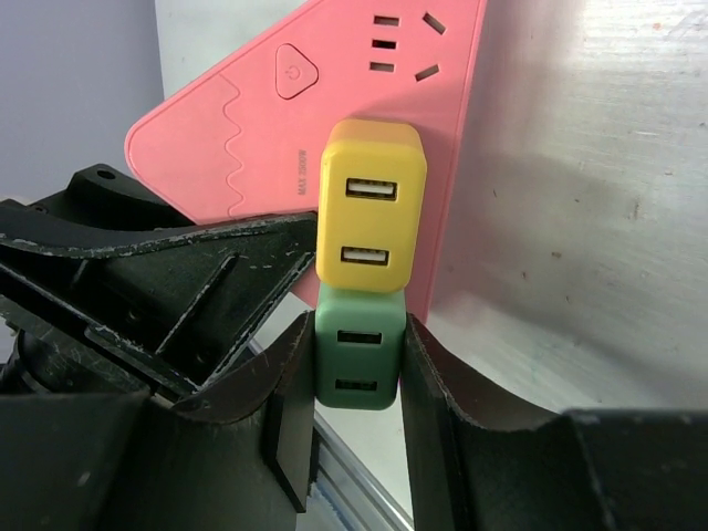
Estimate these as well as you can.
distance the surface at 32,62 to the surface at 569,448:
22.8 in
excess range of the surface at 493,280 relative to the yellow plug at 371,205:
2.4 in
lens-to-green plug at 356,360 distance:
5.0 in
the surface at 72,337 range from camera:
6.3 in
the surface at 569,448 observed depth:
1.3 in
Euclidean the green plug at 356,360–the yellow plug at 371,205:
1.8 in
